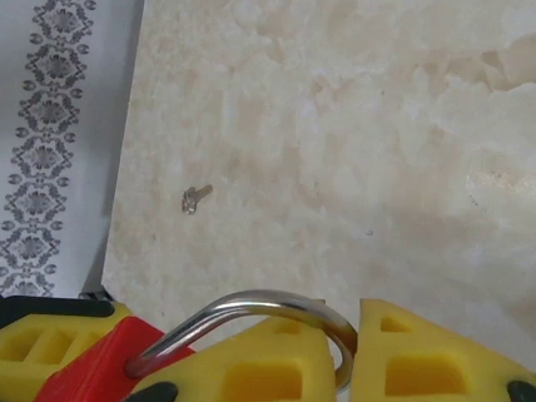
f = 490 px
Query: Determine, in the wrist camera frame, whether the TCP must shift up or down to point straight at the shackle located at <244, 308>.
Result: up
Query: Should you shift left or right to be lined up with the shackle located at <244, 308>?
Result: left
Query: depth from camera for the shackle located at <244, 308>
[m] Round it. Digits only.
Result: 0.08
